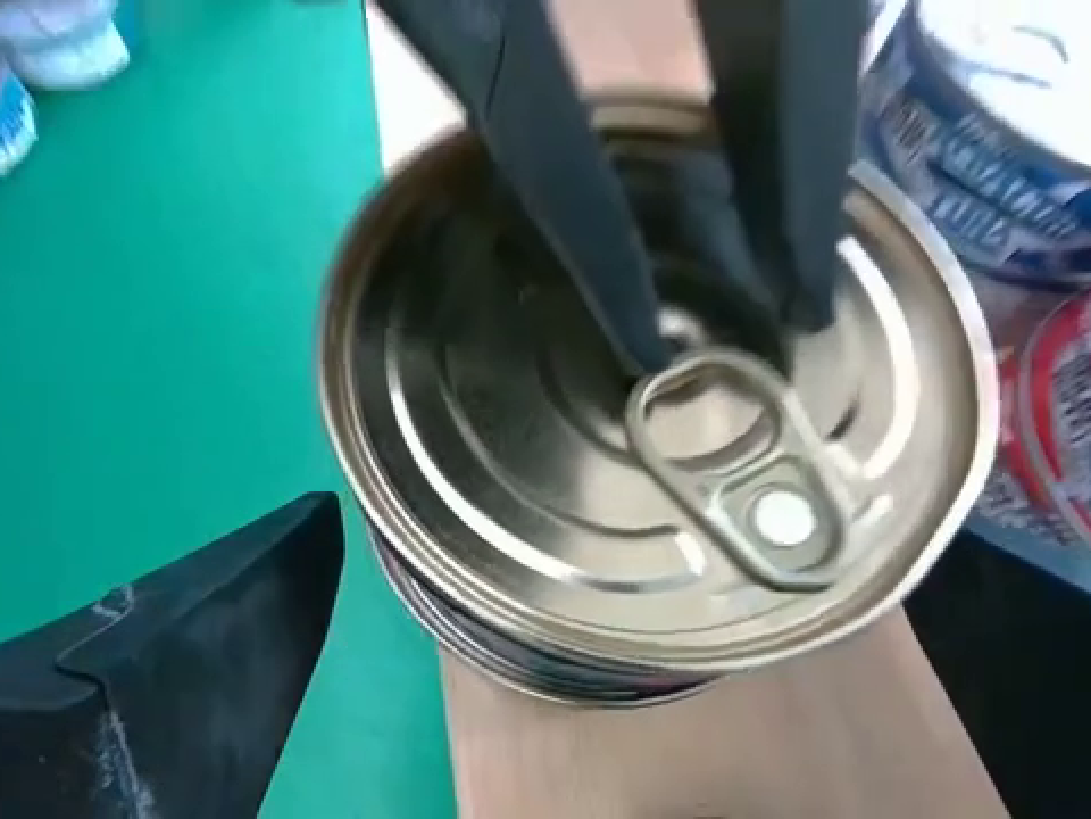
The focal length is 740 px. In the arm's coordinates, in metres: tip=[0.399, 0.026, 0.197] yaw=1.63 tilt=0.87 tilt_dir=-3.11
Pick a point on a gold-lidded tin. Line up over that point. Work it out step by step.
Gold-lidded tin: pixel (523, 476)
Going straight down, the gripper lands at: (636, 536)
Offset right in the image ≈ -0.017 m
Offset up in the image ≈ 0.001 m
Image right, in the arm's axes = (cos(yaw), sin(yaw)) = (cos(1.63), sin(1.63)) = (-0.059, 0.998)
Image up, in the arm's axes = (-sin(yaw), cos(yaw)) = (-0.998, -0.059)
Move = offset right × image right + offset up × image up = -0.017 × (-0.059, 0.998) + 0.001 × (-0.998, -0.059) = (0.000, -0.017) m
Goal = tip + move = (0.399, 0.026) + (0.000, -0.017) = (0.399, 0.009) m
Distance to move = √(0.000² + (-0.017)²) = 0.017 m
Lined up before moving (within 0.02 m)? 0.017 < 0.02, so yes
